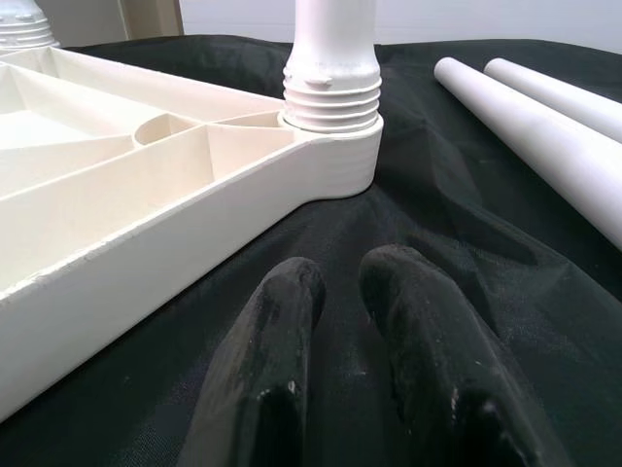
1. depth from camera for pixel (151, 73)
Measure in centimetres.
26.8 cm
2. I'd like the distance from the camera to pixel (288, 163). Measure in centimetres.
16.5 cm
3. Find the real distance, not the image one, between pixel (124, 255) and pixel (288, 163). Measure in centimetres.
7.6 cm
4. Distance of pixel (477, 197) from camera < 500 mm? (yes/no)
Yes
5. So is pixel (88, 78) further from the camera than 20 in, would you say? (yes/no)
No
